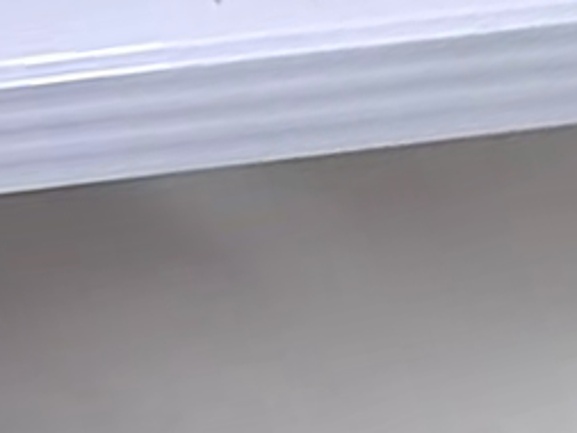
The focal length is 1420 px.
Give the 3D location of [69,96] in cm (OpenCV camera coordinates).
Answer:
(-8.1, -4.4, 52.1)

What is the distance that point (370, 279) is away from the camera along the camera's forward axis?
4.060ft

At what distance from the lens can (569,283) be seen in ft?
4.25

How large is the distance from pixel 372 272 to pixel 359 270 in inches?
0.59

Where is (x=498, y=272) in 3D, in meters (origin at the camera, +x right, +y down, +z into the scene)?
(0.186, 0.049, 1.265)

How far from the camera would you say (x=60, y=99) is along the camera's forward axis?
521 millimetres

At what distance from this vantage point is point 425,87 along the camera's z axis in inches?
21.24

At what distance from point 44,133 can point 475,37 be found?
0.17 meters

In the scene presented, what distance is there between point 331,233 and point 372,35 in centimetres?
67.8

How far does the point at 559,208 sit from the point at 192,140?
76.5 cm

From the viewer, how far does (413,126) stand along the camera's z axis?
0.55m

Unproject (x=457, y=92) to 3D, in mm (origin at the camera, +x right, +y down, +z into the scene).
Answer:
(65, -48, 542)

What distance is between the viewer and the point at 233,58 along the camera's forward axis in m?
0.52

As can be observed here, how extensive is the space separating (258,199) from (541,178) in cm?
26.2

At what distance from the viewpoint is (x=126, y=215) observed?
104.2 centimetres

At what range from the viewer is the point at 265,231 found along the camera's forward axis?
3.728 ft

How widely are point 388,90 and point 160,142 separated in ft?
0.29

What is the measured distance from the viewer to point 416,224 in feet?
4.03
